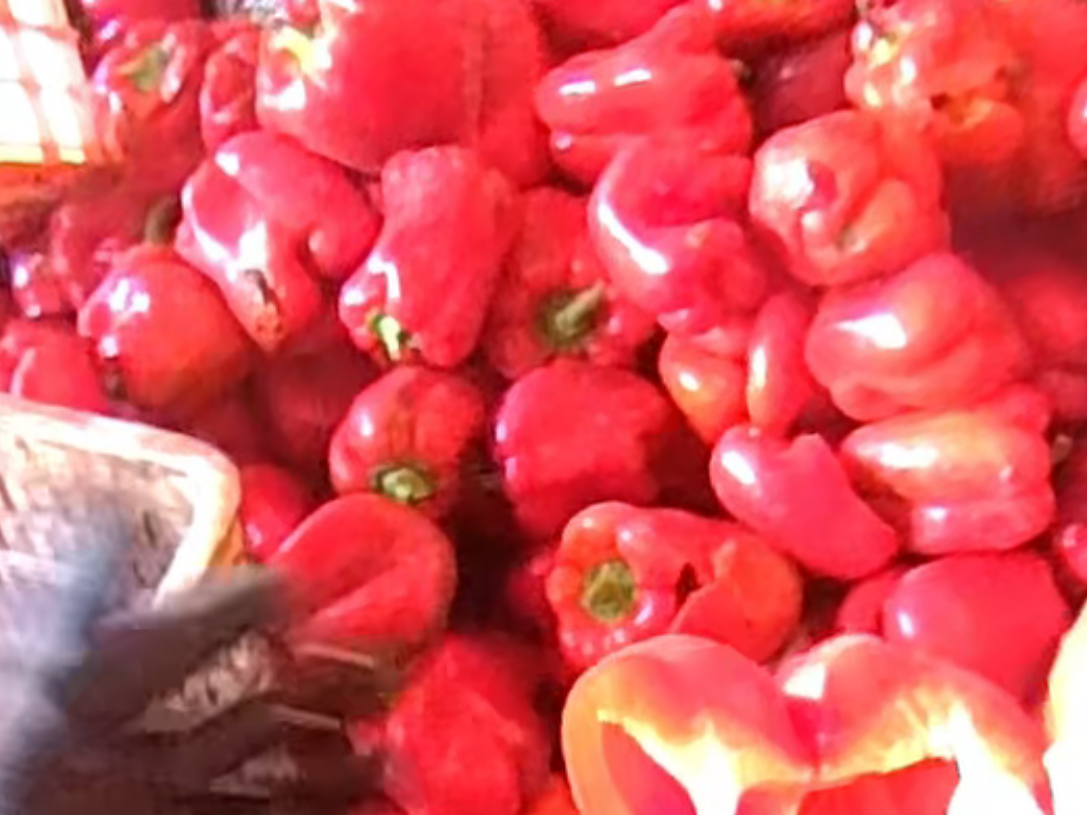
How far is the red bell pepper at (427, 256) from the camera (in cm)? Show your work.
Opposite edges: (469, 150), (394, 363)
Actual size ≈ 12.1 cm
Size in the image = √((469 − 394)² + (363 − 150)²) = 226 px
Focal length ≈ 1490 px
Depth = focal length × actual size ÷ size in the image = 1490 × 12.1 ÷ 226 = 79.8 cm
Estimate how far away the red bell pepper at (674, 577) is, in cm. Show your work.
Opposite edges: (544, 596), (801, 578)
Actual size ≈ 13.0 cm
Size in the image = √((801 − 544)² + (596 − 578)²) = 258 px
Depth = focal length × actual size ÷ size in the image = 1490 × 13.0 ÷ 258 = 75.1 cm
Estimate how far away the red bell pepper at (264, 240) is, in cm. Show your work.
Opposite edges: (194, 170), (324, 313)
Actual size ≈ 10.6 cm
Size in the image = √((324 − 194)² + (313 − 170)²) = 193 px
Depth = focal length × actual size ÷ size in the image = 1490 × 10.6 ÷ 193 = 81.8 cm
